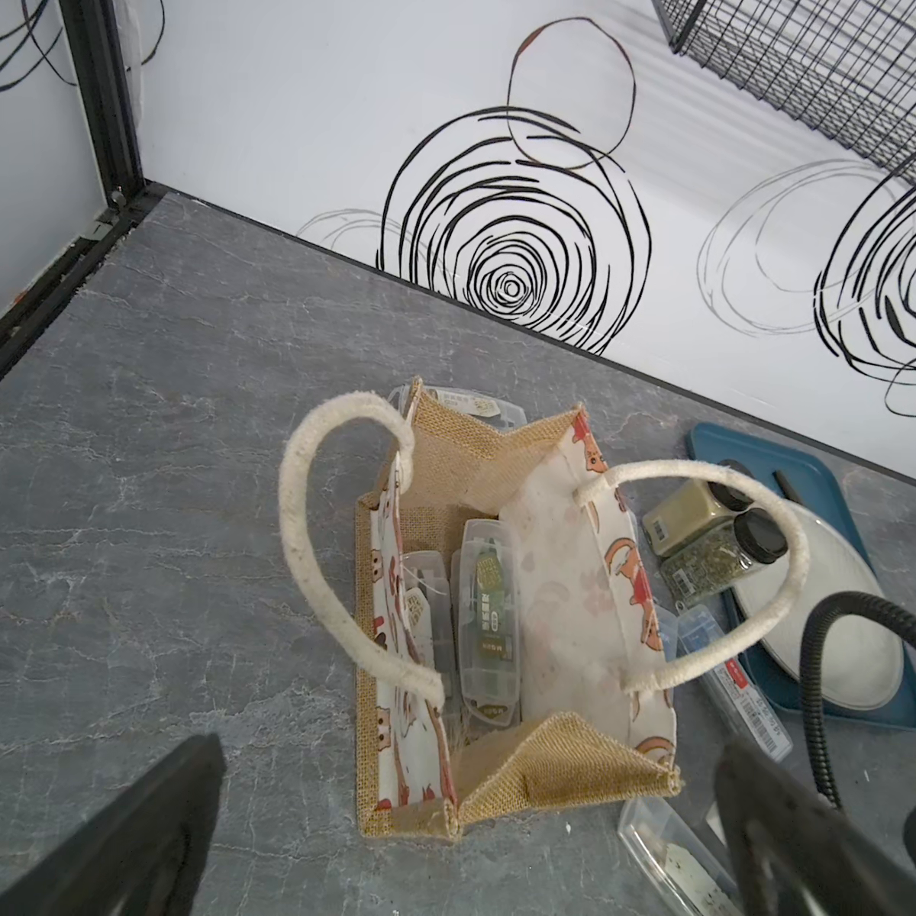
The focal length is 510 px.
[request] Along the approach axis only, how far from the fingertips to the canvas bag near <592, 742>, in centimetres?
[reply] 9.7 centimetres
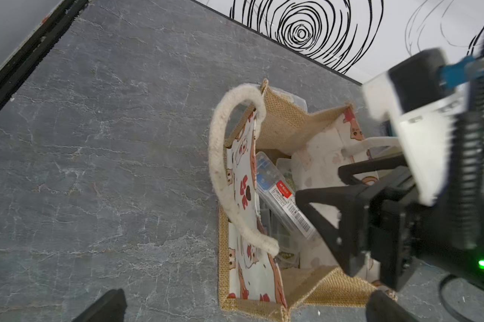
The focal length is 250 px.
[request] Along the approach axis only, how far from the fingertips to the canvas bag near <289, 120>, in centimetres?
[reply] 22.4 centimetres
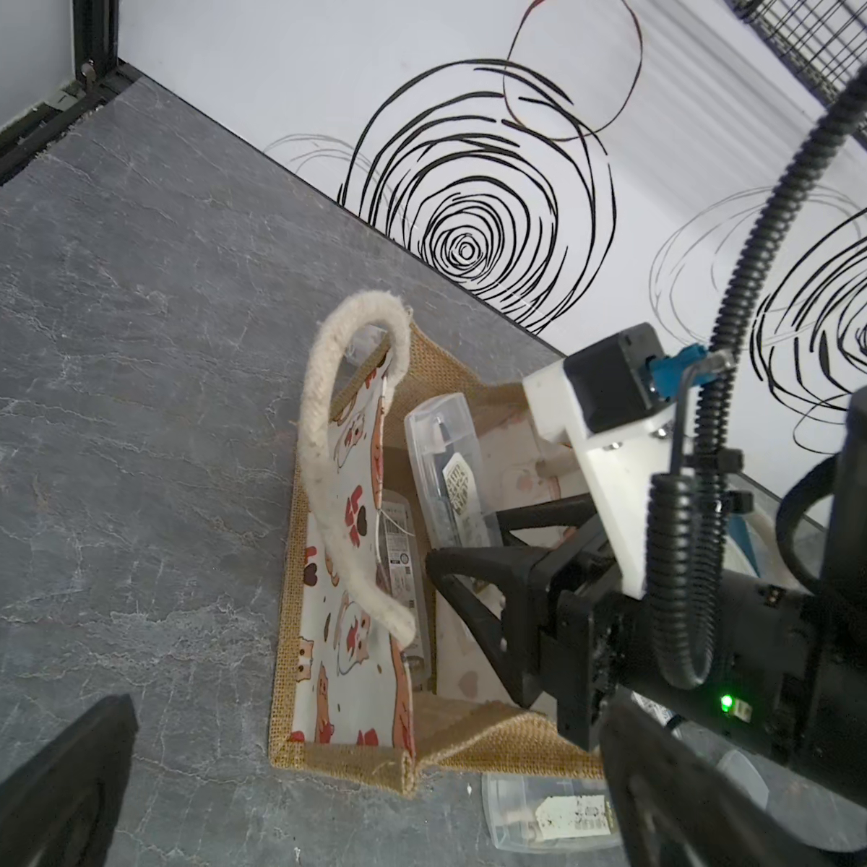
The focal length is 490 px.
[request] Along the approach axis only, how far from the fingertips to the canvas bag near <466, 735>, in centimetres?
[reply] 5.9 centimetres
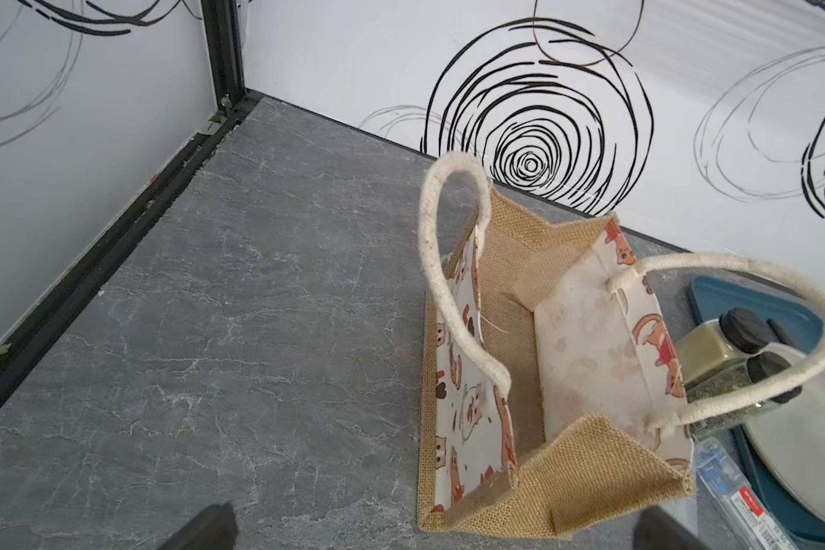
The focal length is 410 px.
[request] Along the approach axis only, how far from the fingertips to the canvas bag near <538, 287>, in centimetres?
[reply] 30.8 centimetres
